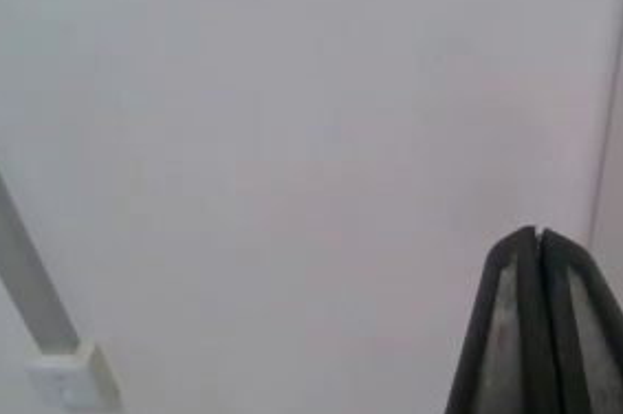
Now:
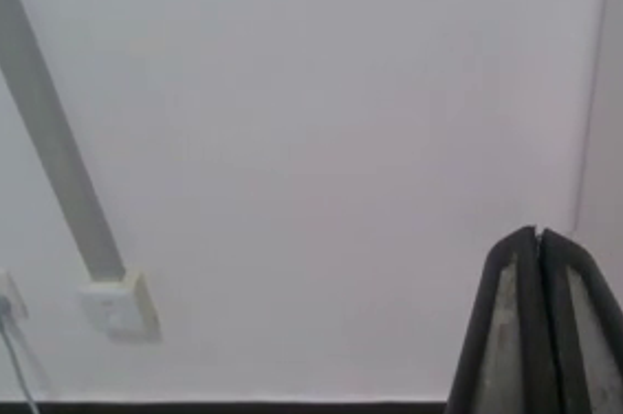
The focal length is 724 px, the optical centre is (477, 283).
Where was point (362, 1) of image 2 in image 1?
[337, 50]
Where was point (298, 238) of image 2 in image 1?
[270, 306]
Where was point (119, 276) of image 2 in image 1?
[72, 348]
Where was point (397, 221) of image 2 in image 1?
[382, 288]
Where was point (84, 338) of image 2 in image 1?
[36, 409]
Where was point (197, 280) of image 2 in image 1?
[158, 350]
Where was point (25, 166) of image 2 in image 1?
out of view
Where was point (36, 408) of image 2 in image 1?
out of view
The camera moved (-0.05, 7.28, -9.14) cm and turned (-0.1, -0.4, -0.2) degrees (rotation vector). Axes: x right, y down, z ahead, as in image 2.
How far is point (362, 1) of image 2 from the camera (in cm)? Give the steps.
Match in image 1: (337, 50)
Lens distortion: small
Corrected for the turn = (337, 50) rotated by (0.1, 0.4, 0.2) degrees = (343, 48)
Shift in y = 48 - 1 = 47 px
Pixels from centre = 48 - 283 = -235 px
Depth = (focal length * move down - pixels from centre * move ahead) / shift = (724 * 7.28 - (-235) * (-9.14)) / 47 = (5270.72 - 2147.9) / 47 = 3122.82 / 47 = 66.4 cm
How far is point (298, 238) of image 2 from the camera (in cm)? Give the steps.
Match in image 1: (270, 306)
Lens distortion: small
Corrected for the turn = (270, 306) rotated by (0.1, 0.4, 0.2) degrees = (275, 304)
Shift in y = 304 - 238 = 66 px
Pixels from centre = 304 - 283 = 21 px
Depth = (focal length * move down - pixels from centre * move ahead) / shift = (724 * 7.28 - 21 * (-9.14)) / 66 = (5270.72 - (-191.94)) / 66 = 5462.66 / 66 = 82.8 cm
